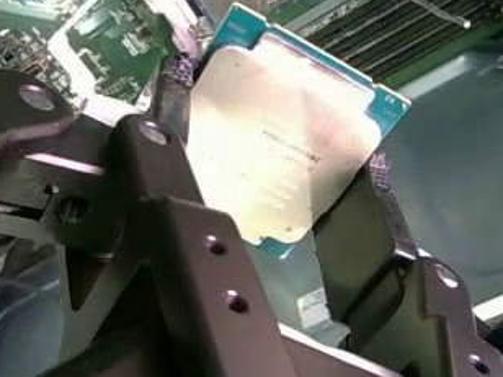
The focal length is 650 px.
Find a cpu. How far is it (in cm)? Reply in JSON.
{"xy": [289, 146], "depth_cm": 14.5}
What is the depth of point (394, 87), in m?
0.311
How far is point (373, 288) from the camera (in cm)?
13.1
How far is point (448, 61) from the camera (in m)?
0.305
